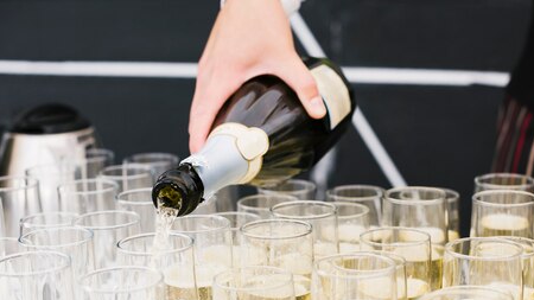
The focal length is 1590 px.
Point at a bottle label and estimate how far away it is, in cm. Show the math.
Location: (332, 94)
Endpoints: (322, 65), (342, 120)
Size in pixels = sqrt((342 - 322)^2 + (120 - 65)^2) = 59 px
Real size: about 5.1 cm
Depth = focal length * real size / size in pixels = 1590 * 5.1 / 59 = 137.4 cm
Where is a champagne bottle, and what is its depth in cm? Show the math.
Location: (260, 139)
Endpoints: (153, 200), (348, 84)
Size in pixels = sqrt((348 - 153)^2 + (200 - 84)^2) = 227 px
Real size: about 19.0 cm
Depth = focal length * real size / size in pixels = 1590 * 19.0 / 227 = 133.1 cm
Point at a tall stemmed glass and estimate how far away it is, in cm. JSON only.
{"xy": [207, 269], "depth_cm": 122.9}
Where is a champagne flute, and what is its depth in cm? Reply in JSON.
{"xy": [412, 292], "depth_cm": 119.7}
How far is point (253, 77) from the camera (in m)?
1.363
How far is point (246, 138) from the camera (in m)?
1.279
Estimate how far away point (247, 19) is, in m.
1.382
